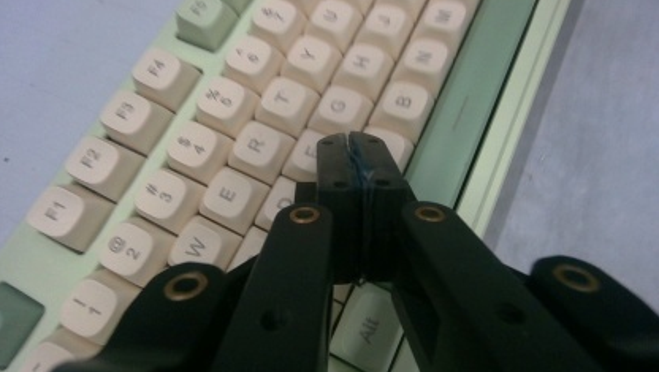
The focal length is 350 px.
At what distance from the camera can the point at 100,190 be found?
0.11 metres

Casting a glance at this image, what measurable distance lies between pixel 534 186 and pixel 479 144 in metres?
0.03

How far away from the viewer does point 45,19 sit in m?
0.19

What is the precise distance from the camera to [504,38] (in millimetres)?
117

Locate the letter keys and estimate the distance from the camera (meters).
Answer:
[278,98], 0.117 meters

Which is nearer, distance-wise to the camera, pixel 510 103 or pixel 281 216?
pixel 281 216

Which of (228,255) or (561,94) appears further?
(561,94)

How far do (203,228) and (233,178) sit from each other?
1.8 centimetres

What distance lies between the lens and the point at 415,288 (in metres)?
0.08

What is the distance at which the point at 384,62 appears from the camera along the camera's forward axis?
0.12 metres

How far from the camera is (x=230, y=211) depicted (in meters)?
0.11

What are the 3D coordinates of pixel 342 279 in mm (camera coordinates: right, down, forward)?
(3, 24, 88)

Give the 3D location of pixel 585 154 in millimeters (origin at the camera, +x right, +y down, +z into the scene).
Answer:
(96, -12, 128)

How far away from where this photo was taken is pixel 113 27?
18.5 cm

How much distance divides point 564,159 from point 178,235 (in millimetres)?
140

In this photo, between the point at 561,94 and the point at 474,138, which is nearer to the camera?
the point at 474,138

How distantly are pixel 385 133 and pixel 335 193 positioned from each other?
3.8cm

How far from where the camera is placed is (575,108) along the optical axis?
0.13m
